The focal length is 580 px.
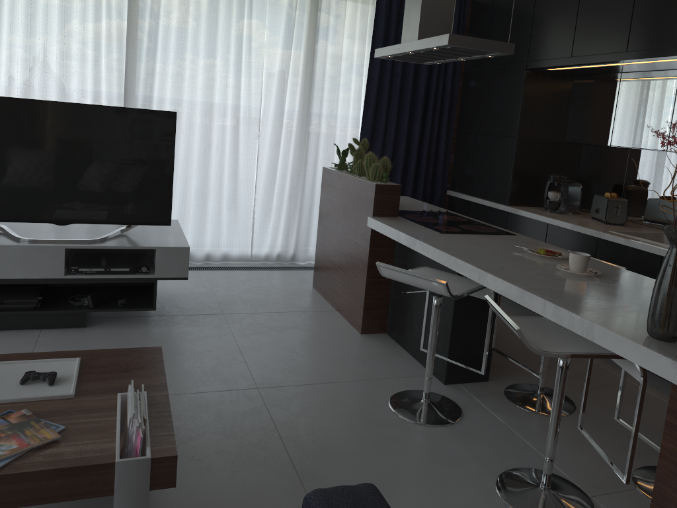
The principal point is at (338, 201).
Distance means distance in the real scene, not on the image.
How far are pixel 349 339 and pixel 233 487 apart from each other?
159 centimetres

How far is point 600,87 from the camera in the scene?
453 centimetres

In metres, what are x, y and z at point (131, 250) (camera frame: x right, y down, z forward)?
(-1.35, 0.32, 3.81)

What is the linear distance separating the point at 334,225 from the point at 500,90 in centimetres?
193

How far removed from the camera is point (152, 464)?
164 centimetres

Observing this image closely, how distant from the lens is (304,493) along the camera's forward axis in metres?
2.08

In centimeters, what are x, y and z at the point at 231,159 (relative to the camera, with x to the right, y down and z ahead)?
(-92, -36, 501)

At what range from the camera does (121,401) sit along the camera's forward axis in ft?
6.48

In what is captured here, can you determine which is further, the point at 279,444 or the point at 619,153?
the point at 619,153

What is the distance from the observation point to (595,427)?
9.06ft

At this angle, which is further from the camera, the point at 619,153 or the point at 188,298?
the point at 619,153

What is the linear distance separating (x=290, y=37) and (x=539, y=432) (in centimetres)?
360

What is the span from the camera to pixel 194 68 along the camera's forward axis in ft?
15.7

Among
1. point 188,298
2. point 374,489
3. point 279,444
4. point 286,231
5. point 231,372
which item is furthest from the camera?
point 286,231

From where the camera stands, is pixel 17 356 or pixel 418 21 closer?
pixel 17 356

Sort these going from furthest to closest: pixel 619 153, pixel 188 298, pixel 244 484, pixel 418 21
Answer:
pixel 619 153 > pixel 188 298 > pixel 418 21 > pixel 244 484

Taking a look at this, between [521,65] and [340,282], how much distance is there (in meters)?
2.29

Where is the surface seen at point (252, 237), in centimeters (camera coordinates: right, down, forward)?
(-76, 31, 518)

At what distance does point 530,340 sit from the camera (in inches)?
79.2

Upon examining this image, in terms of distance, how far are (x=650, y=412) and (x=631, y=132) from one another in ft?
6.85

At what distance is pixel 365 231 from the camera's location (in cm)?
370

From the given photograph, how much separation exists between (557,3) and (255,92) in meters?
2.48

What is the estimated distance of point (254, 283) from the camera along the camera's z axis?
4608 mm
